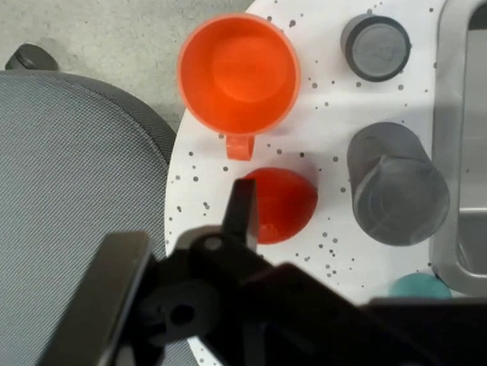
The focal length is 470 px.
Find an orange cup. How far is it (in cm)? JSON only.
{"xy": [237, 57], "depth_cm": 25.8}
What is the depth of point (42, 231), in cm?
40.3
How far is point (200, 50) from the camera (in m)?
0.239
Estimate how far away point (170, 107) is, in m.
0.864
